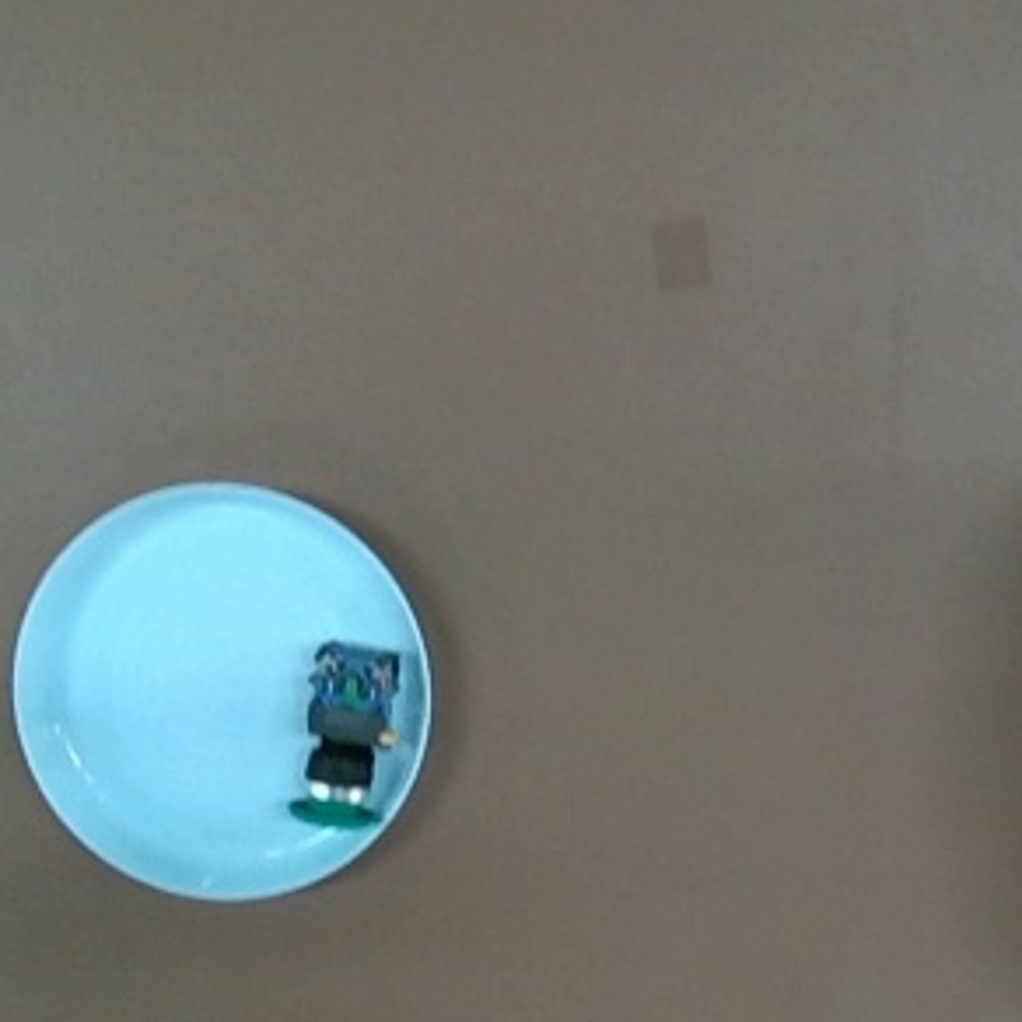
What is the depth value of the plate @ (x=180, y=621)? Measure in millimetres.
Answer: Estimated at 606 millimetres.
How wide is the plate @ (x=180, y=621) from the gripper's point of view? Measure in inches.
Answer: About 7 inches across.
